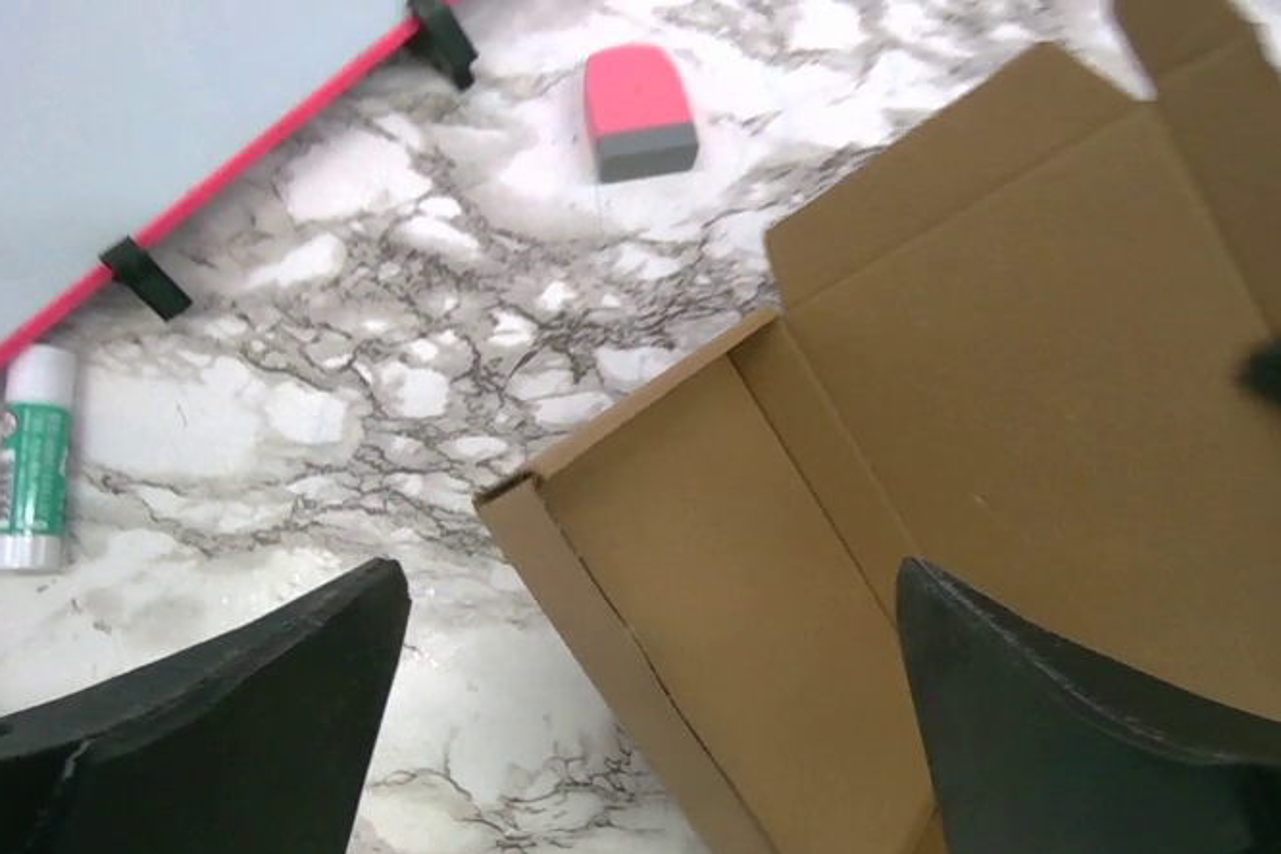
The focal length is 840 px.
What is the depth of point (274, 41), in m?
0.306
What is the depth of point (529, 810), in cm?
31.6
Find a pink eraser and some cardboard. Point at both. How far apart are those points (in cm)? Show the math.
Pink eraser: at (637, 114), depth: about 34.9 cm
Cardboard: at (983, 414), depth: about 26.7 cm
Gap in the image plane: about 17.5 cm
Depth gap = 34.9 - 26.7 = 8.2 cm
Straight-line distance = sqrt(gap in the image plane^2 + depth gap^2) = sqrt(17.5^2 + 8.2^2) = 19.3 cm
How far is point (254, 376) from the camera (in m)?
0.328
